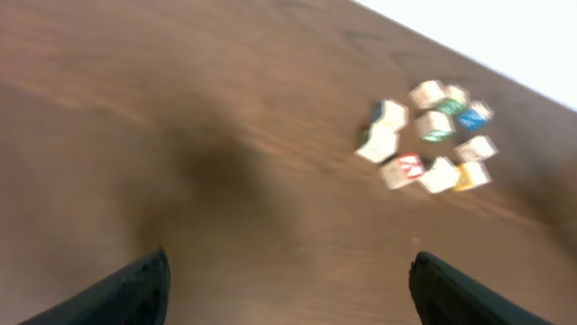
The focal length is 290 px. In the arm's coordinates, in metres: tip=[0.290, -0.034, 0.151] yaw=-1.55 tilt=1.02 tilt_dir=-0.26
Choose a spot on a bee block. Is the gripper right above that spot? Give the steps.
Bee block: pixel (435, 127)
Going straight down, the gripper lands at: (201, 298)
Offset right in the image ~ 0.270 m
Offset up in the image ~ 0.215 m
Image right, in the arm's axes = (cos(yaw), sin(yaw)) = (cos(-1.55), sin(-1.55)) = (0.021, -1.000)
Image up, in the arm's axes = (-sin(yaw), cos(yaw)) = (1.000, 0.021)
Move = offset right * image right + offset up * image up = 0.270 * (0.021, -1.000) + 0.215 * (1.000, 0.021) = (0.221, -0.265) m
Goal = tip + move = (0.290, -0.034) + (0.221, -0.265) = (0.511, -0.299) m
Length of the move = sqrt(0.221**2 + (-0.265)**2) = 0.345 m
Lined up (within 0.02 m)? 0.345 >= 0.02, so no
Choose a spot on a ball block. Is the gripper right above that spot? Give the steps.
Ball block: pixel (403, 170)
Going straight down, the gripper lands at: (201, 298)
Offset right in the image ~ 0.198 m
Offset up in the image ~ 0.137 m
Image right, in the arm's axes = (cos(yaw), sin(yaw)) = (cos(-1.55), sin(-1.55)) = (0.021, -1.000)
Image up, in the arm's axes = (-sin(yaw), cos(yaw)) = (1.000, 0.021)
Move = offset right * image right + offset up * image up = 0.198 * (0.021, -1.000) + 0.137 * (1.000, 0.021) = (0.141, -0.195) m
Goal = tip + move = (0.290, -0.034) + (0.141, -0.195) = (0.431, -0.229) m
Length of the move = sqrt(0.141**2 + (-0.195)**2) = 0.241 m
Lined up (within 0.02 m)? 0.241 >= 0.02, so no
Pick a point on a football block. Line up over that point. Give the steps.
Football block: pixel (475, 177)
Going straight down, the gripper lands at: (201, 298)
Offset right in the image ~ 0.321 m
Offset up in the image ~ 0.151 m
Image right, in the arm's axes = (cos(yaw), sin(yaw)) = (cos(-1.55), sin(-1.55)) = (0.021, -1.000)
Image up, in the arm's axes = (-sin(yaw), cos(yaw)) = (1.000, 0.021)
Move = offset right * image right + offset up * image up = 0.321 * (0.021, -1.000) + 0.151 * (1.000, 0.021) = (0.158, -0.318) m
Goal = tip + move = (0.290, -0.034) + (0.158, -0.318) = (0.448, -0.352) m
Length of the move = sqrt(0.158**2 + (-0.318)**2) = 0.355 m
Lined up before the move (within 0.02 m)? 0.355 >= 0.02, so no
